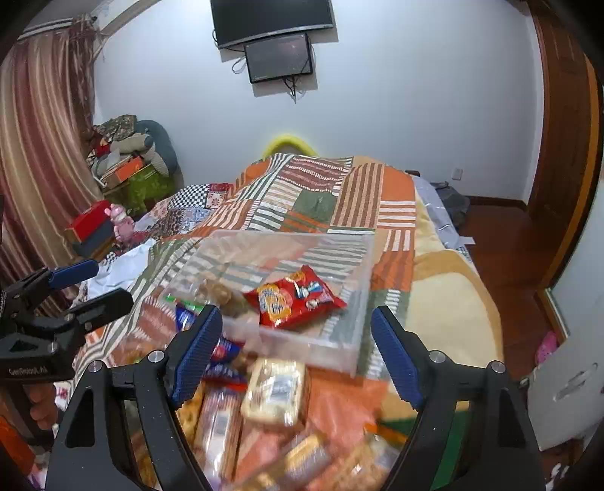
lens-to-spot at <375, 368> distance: 23.1 cm.
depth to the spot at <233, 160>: 158.5 cm.
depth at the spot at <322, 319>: 28.7 cm.
